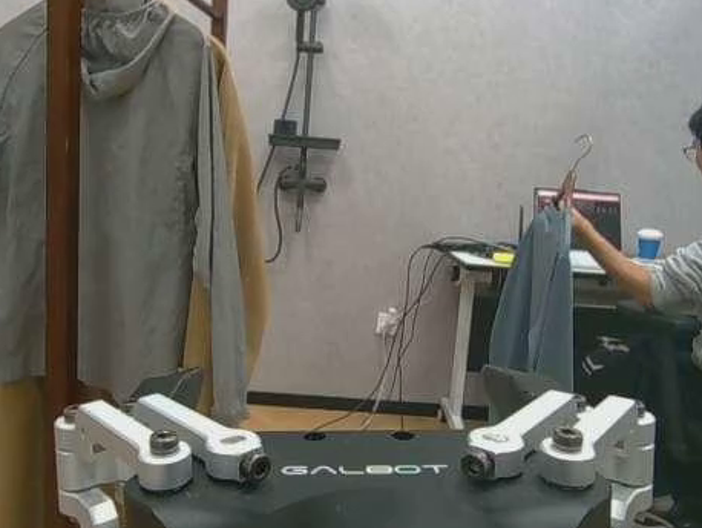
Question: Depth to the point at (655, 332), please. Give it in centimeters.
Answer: It's about 149.3 cm away.

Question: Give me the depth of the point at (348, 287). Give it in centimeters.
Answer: Close to 233.4 cm.

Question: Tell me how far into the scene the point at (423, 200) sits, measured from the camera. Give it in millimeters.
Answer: Looks like 2287 mm.

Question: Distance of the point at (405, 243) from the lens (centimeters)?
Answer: 231.4 cm, roughly.

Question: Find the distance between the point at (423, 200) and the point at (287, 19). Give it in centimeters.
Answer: I get 90.5 cm.

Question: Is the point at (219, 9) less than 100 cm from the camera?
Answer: no

